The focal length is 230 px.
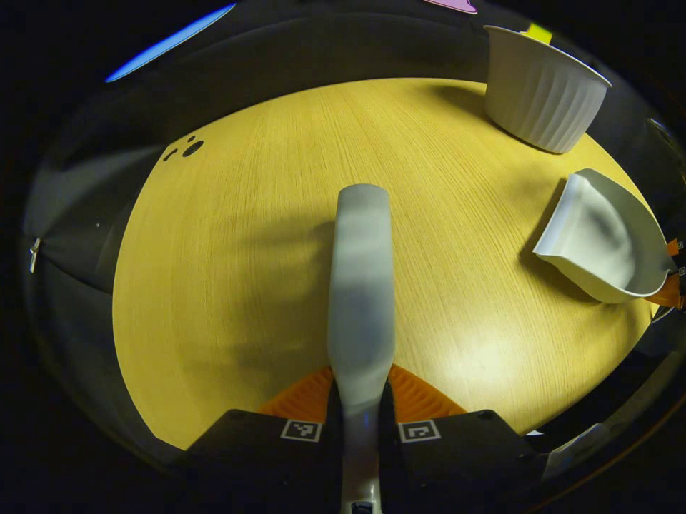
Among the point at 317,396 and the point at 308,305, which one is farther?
the point at 308,305

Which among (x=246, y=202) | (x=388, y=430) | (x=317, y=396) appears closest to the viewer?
(x=388, y=430)

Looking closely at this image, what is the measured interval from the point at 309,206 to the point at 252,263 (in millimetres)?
87

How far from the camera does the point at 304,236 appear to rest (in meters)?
0.215

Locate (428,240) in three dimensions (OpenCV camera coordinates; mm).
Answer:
(76, -17, 194)

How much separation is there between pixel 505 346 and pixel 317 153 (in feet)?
1.030

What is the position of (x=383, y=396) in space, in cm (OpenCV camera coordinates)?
(1.9, 8.0, 9.4)

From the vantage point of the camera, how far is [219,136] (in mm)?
336

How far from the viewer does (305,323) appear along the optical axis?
0.180 metres

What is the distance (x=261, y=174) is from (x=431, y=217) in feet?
0.695

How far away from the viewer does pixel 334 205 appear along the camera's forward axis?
0.224m

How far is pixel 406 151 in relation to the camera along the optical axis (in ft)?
0.797

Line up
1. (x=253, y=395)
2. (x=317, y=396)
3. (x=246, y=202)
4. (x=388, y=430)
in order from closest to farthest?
(x=388, y=430) < (x=317, y=396) < (x=253, y=395) < (x=246, y=202)

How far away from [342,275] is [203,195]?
0.888 feet

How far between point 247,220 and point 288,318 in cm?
13.0

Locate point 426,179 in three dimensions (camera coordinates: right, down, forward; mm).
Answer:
(88, -96, 222)

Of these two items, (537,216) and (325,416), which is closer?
(325,416)

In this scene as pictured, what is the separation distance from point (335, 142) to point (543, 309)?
325mm

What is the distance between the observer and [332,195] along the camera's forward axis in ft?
0.755

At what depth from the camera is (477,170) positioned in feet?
0.710

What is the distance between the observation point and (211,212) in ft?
0.818

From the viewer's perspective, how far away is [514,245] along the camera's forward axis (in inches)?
6.93

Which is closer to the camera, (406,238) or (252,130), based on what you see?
(406,238)
